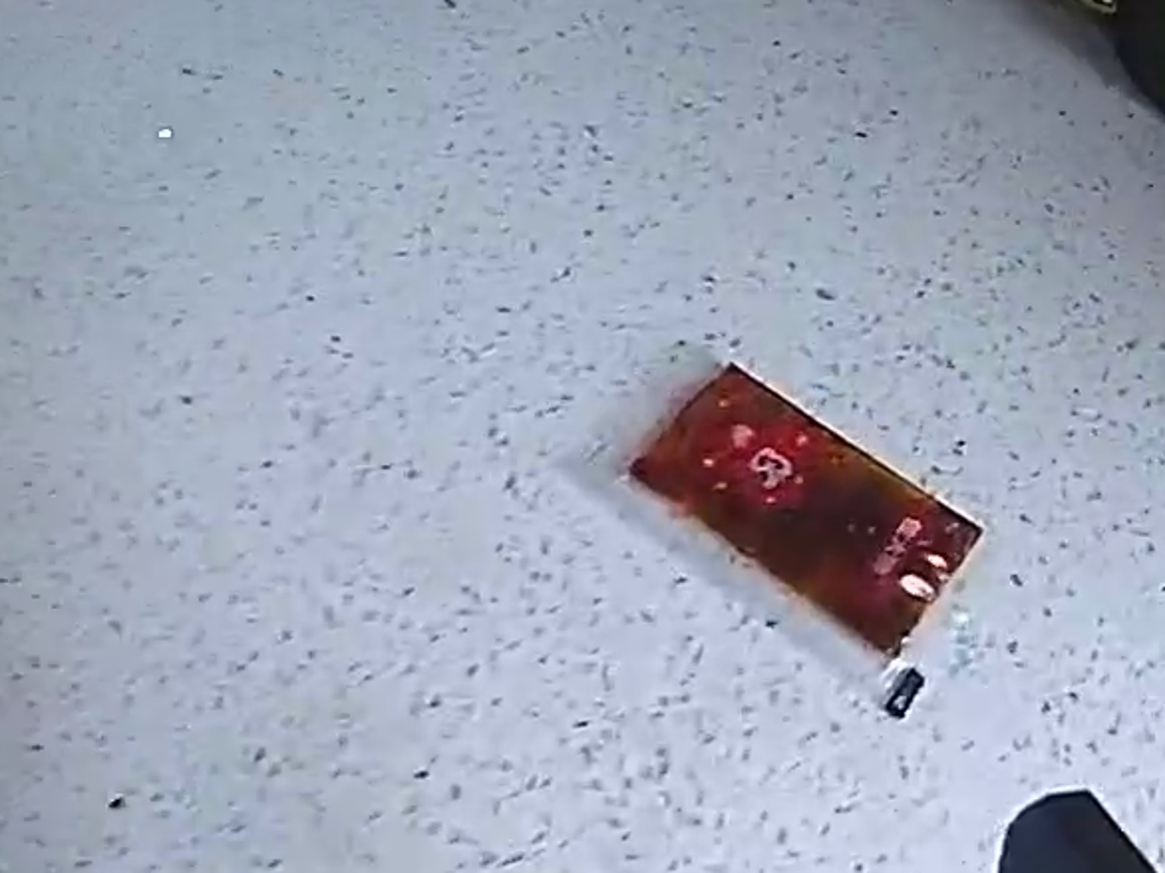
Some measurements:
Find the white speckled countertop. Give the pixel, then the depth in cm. [285, 289], 27 cm
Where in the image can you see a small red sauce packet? [802, 506]
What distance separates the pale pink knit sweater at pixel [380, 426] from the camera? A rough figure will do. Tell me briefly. I can't answer that: there isn't a pale pink knit sweater in the photo.
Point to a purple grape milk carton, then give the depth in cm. I can't spot any purple grape milk carton.
